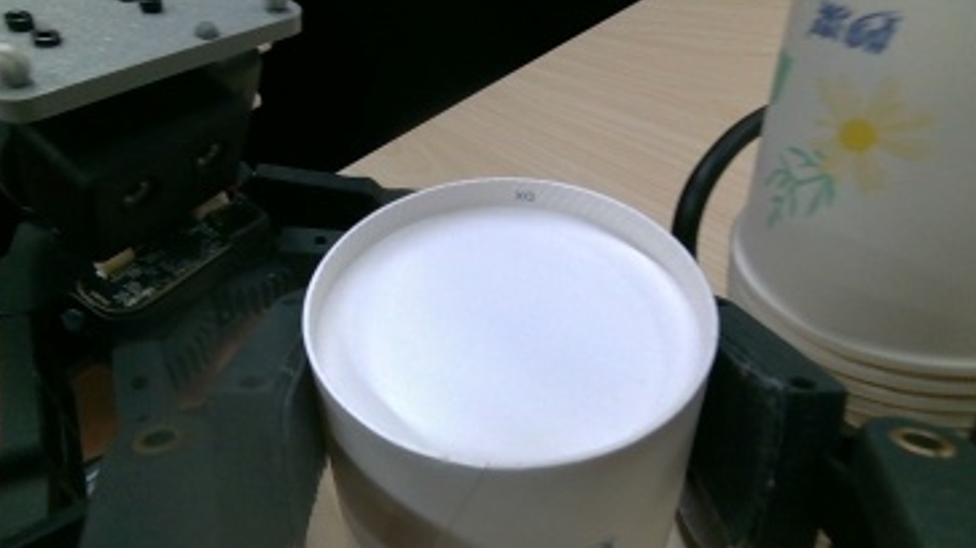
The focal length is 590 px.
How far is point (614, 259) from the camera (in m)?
0.087
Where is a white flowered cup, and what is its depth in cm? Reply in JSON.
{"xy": [875, 237], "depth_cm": 10.1}
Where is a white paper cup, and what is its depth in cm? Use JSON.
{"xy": [512, 326], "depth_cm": 8.0}
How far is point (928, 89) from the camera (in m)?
0.085
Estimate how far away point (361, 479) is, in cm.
7.5
